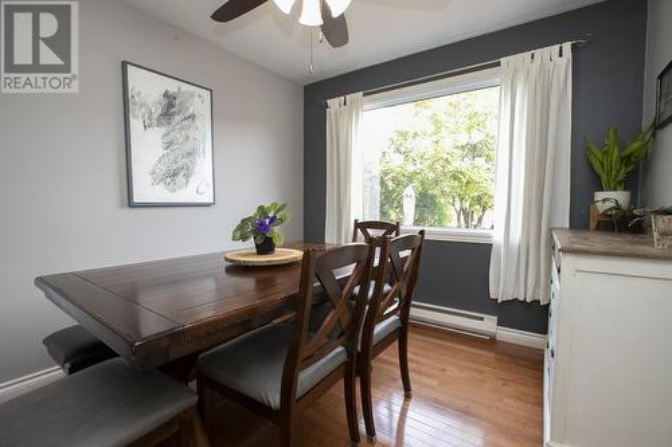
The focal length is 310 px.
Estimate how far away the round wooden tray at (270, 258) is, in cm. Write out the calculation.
Endpoints: (224, 259), (302, 255)
Real size ~ 39.2 cm
Size in pixels = sqrt((302 - 224)**2 + (259 - 255)**2) = 78 px
Depth = focal length * real size / size in pixels = 310 * 39.2 / 78 = 155.8 cm
